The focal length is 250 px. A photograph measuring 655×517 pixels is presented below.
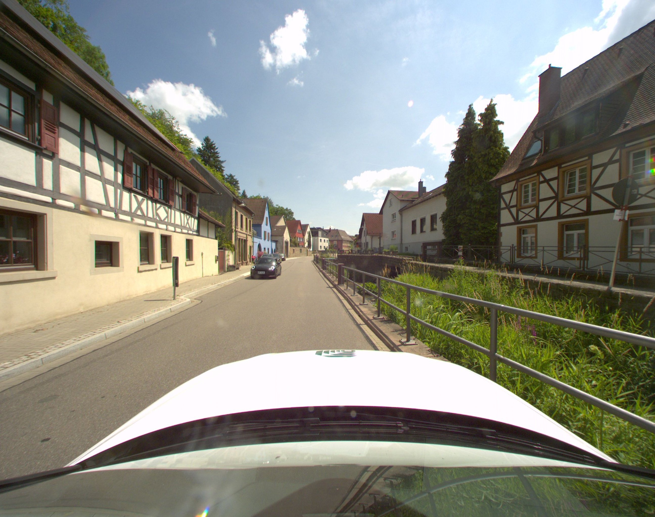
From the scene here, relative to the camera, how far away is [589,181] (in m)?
11.2

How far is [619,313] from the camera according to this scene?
16.2 feet

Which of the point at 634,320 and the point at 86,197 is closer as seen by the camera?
the point at 634,320

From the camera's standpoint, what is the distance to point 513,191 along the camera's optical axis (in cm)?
1516

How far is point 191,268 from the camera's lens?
13425 millimetres

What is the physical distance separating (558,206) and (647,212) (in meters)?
3.25

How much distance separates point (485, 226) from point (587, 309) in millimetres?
15238

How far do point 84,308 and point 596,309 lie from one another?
11958 mm

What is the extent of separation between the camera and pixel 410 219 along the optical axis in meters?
32.5

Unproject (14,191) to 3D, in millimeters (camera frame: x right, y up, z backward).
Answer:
(-6203, 1263, -4779)

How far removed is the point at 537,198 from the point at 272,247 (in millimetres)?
47916

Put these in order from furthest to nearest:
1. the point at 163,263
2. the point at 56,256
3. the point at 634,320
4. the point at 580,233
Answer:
1. the point at 580,233
2. the point at 163,263
3. the point at 56,256
4. the point at 634,320

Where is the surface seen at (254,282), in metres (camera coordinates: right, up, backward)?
(-4.50, -1.46, -14.29)

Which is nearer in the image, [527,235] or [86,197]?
[86,197]

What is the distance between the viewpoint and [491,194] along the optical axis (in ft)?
59.4

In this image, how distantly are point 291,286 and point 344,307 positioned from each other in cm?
591

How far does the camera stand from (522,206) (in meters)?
14.5

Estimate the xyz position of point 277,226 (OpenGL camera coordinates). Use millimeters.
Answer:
(-14252, 8067, -64432)

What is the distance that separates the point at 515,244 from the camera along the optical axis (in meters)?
15.1

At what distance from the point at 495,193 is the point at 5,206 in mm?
22620

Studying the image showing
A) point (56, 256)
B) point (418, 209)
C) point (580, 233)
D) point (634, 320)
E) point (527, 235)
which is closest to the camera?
point (634, 320)

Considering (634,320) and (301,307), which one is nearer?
(634,320)

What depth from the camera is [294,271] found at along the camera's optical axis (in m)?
22.9
